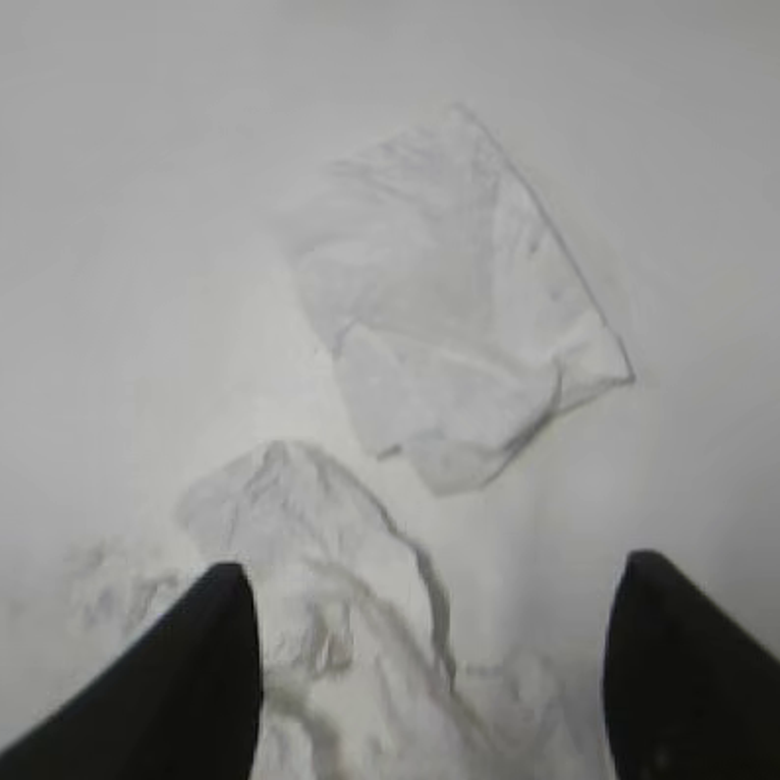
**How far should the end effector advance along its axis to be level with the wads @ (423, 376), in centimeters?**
Approx. 14.2 cm.

